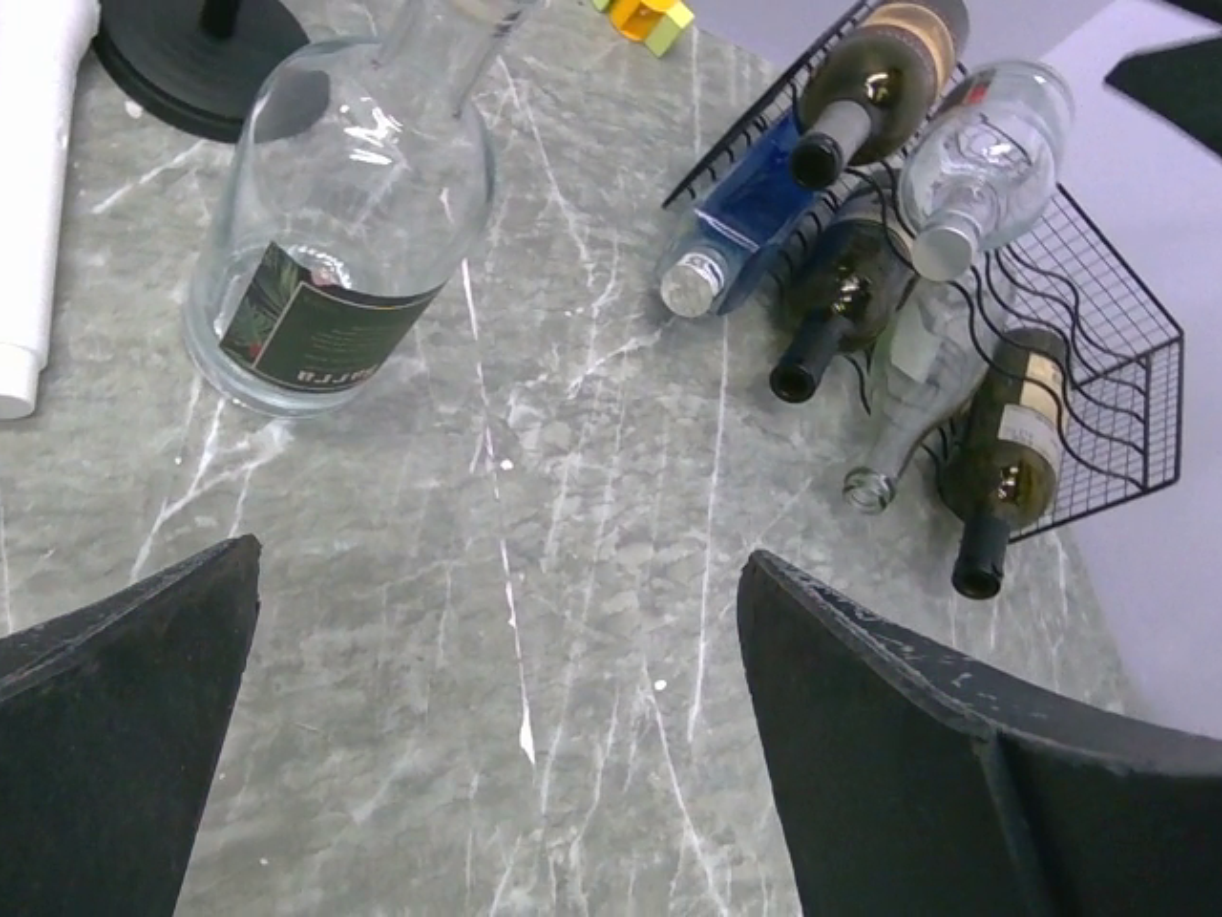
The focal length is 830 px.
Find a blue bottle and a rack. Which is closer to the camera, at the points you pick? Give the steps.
Blue bottle: pixel (715, 262), depth ≈ 49.7 cm
Rack: pixel (1087, 297), depth ≈ 78.0 cm
Depths: 49.7 < 78.0
Closer: blue bottle
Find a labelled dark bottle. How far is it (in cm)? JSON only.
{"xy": [1001, 472], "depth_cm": 58.5}
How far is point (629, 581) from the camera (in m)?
0.455
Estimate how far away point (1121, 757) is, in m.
0.059
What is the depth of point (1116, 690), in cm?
68.0
